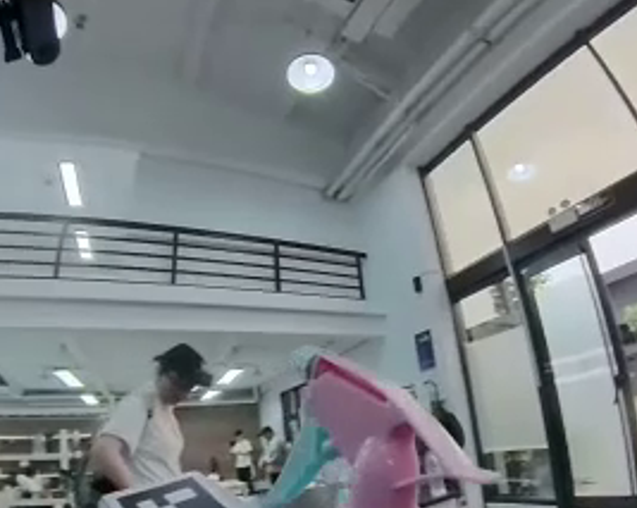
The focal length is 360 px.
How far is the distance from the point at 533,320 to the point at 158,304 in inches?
141.79

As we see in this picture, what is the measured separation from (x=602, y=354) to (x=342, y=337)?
2.727 metres

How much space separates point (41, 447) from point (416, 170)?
5.559m

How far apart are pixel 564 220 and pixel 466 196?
3.957 feet

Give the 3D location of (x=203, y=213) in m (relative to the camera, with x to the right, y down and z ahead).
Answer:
(-1.231, -0.458, 3.951)

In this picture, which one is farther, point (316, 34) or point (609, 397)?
point (316, 34)

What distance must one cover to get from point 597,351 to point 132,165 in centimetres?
489.8

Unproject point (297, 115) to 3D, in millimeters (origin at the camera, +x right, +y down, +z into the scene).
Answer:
(-276, -1689, 4462)

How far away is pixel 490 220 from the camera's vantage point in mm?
3542

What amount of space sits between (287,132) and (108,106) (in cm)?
206.4

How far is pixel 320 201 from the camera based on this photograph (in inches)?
182.59

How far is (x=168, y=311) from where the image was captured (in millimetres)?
3389

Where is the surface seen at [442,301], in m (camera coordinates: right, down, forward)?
(1.329, 0.482, 3.704)

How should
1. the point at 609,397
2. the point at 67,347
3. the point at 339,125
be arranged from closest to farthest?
the point at 609,397
the point at 67,347
the point at 339,125

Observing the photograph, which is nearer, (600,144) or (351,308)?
(600,144)

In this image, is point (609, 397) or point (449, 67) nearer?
point (609, 397)

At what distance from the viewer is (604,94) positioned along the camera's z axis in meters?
2.623

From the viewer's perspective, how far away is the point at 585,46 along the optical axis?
2.813 m

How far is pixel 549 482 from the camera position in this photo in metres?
2.451

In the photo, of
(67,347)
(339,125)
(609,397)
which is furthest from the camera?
(339,125)

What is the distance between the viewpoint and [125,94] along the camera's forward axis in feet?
12.402

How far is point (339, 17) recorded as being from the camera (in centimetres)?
353.5

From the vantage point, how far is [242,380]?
4.739m
